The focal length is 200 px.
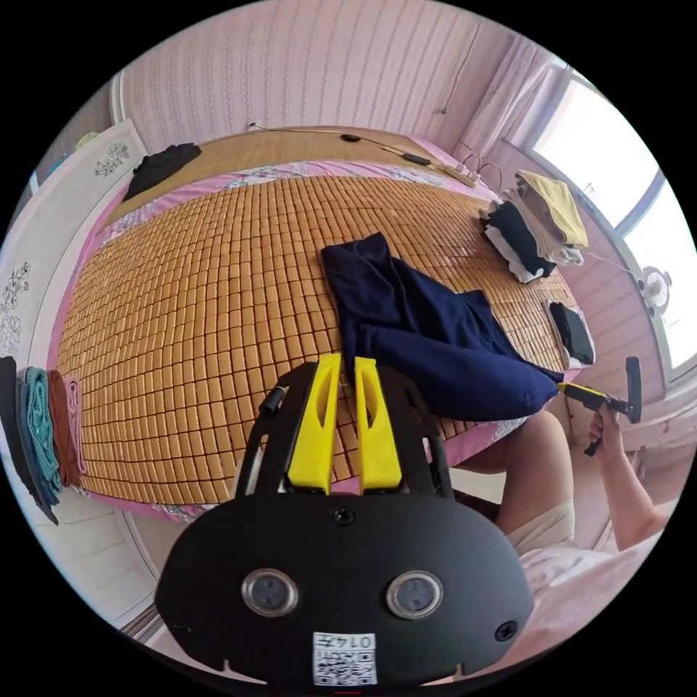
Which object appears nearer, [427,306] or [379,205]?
[427,306]

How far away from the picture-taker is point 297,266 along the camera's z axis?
1.540ft

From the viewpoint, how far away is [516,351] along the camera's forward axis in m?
0.494

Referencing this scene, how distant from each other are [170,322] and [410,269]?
0.590m

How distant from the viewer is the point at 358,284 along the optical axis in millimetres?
451

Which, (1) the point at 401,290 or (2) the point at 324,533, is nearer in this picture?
(2) the point at 324,533

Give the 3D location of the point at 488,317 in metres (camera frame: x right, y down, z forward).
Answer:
(0.371, -0.099, 0.479)

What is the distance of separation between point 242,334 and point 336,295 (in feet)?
0.717

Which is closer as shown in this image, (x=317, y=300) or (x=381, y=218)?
(x=317, y=300)

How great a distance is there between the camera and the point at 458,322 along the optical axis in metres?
0.436

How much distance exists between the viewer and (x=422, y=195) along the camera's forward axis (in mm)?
707

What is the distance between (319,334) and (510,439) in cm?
61.2

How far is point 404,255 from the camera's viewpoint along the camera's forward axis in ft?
1.765

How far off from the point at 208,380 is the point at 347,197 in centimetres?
71.6

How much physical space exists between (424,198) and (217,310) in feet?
2.928

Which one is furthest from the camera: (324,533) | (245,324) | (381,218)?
(381,218)

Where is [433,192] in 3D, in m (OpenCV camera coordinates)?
(0.380, -0.761, 0.742)

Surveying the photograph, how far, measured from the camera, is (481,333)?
44.7 centimetres

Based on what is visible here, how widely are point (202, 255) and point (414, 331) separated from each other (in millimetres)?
581

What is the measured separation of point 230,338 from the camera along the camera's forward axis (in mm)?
376

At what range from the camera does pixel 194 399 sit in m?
0.323

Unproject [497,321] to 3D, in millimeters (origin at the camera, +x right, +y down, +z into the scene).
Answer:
(434, -98, 517)

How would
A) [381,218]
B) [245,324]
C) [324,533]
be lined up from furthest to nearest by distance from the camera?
[381,218] > [245,324] > [324,533]
